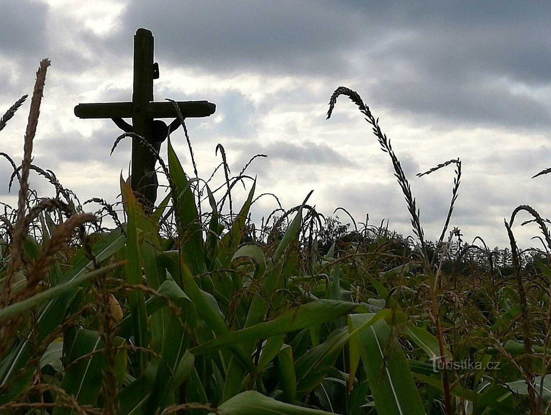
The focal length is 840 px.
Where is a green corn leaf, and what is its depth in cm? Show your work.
Location: (134, 273)
Endpoints: (121, 176), (142, 369)
Size in the image = sqrt((142 - 121)^2 + (369 - 176)^2) = 194 px
Actual size ≈ 70.4 cm
Distance from the camera = focal length * actual size / size in the image = 840 * 70.4 / 194 = 304.8 cm
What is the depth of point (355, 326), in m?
2.939
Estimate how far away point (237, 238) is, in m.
3.682
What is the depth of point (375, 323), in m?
2.949
